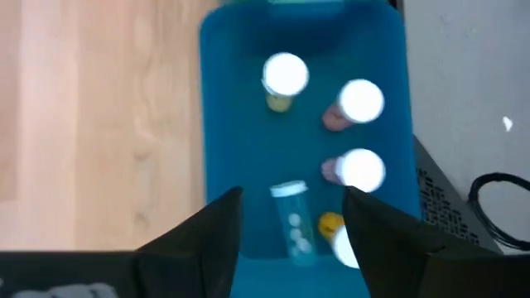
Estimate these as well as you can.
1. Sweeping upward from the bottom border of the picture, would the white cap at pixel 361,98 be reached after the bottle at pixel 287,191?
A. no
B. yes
B.
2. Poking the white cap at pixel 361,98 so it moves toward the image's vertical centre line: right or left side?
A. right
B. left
A.
